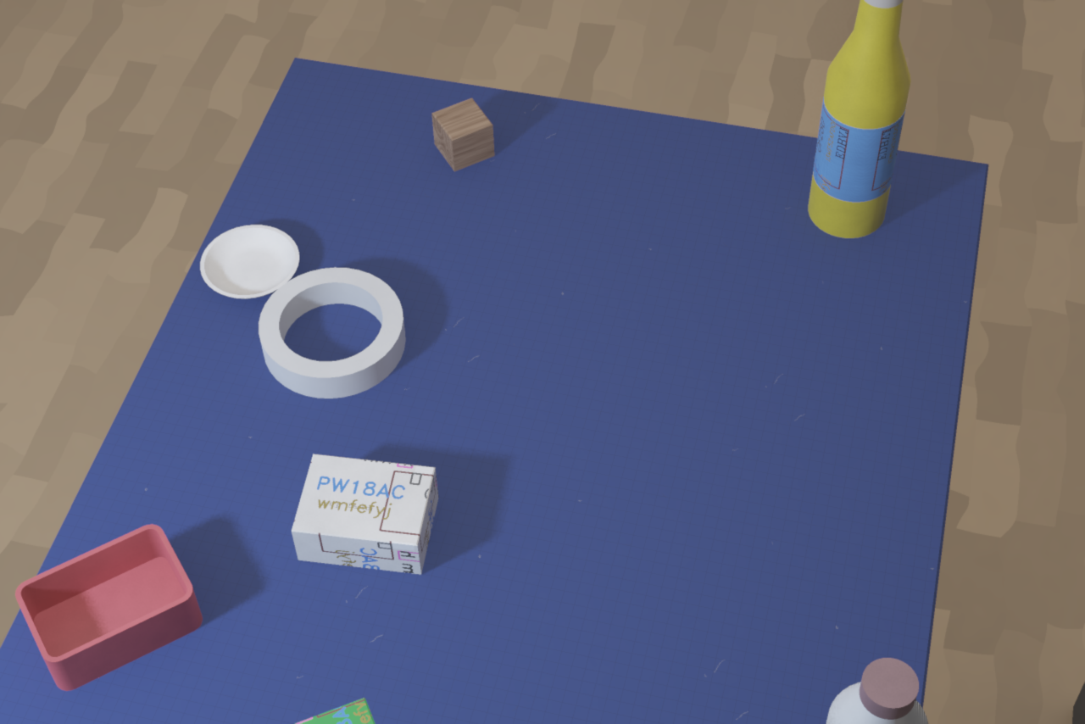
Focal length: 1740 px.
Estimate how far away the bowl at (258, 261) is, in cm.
134.1
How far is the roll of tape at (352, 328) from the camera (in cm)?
125.3
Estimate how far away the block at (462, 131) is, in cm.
137.5
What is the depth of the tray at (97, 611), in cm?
111.8
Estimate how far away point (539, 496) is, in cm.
119.9
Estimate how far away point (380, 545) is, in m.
1.14
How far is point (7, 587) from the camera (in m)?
2.14
